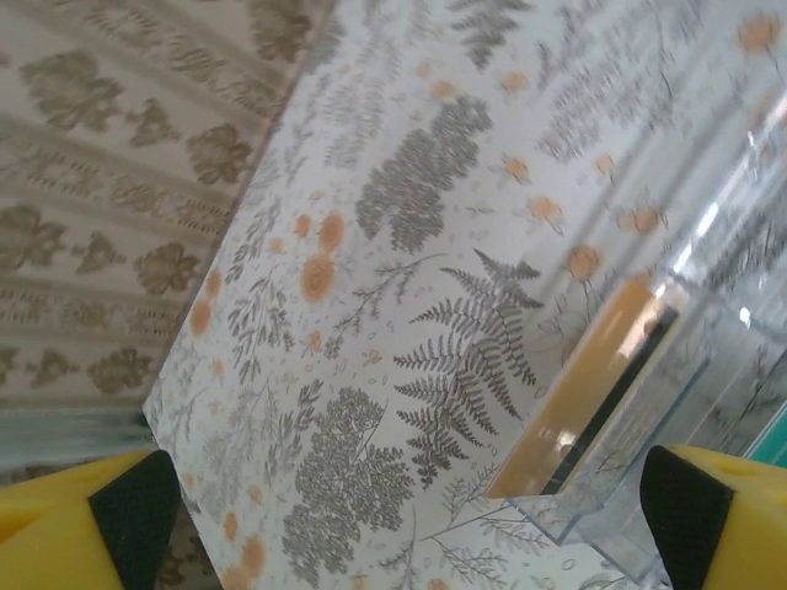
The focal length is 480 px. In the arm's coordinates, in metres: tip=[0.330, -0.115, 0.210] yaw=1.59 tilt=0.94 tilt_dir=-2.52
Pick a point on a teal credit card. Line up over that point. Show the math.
Teal credit card: pixel (769, 449)
Where the gripper would land: (579, 449)
Error right in the picture: about 0.053 m
Error up in the picture: about -0.001 m
Picture right, in the arm's axes = (cos(yaw), sin(yaw)) = (cos(1.59), sin(1.59)) = (-0.019, 1.000)
Picture up, in the arm's axes = (-sin(yaw), cos(yaw)) = (-1.000, -0.019)
Move = error right * picture right + error up * picture up = 0.053 * (-0.019, 1.000) + (-0.001) * (-1.000, -0.019) = (0.000, 0.053) m
Goal = tip + move = (0.330, -0.115) + (0.000, 0.053) = (0.330, -0.062) m
Distance to move = sqrt(0.000^2 + 0.053^2) = 0.053 m
Already lined up (within 0.02 m)? 0.053 >= 0.02, so no
